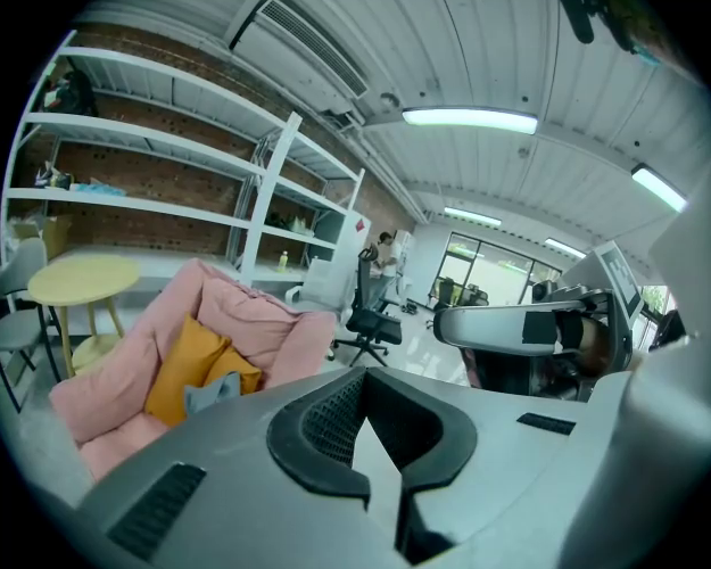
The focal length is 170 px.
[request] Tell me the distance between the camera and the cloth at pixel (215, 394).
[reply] about 0.28m
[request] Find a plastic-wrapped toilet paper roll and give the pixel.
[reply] No plastic-wrapped toilet paper roll in view, so I can't say.
